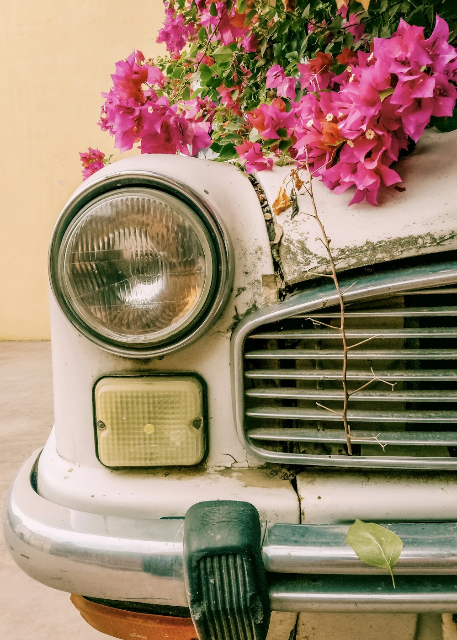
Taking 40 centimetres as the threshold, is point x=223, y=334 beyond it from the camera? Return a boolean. True
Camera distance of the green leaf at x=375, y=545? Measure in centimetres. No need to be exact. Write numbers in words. Seventy centimetres
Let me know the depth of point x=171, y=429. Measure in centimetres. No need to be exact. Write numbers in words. Eighty-two centimetres
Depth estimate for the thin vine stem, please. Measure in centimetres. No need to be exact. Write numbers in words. Seventy-five centimetres
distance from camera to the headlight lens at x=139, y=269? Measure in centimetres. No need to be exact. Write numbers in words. Seventy-nine centimetres
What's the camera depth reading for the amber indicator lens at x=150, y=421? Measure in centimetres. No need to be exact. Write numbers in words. Eighty-two centimetres
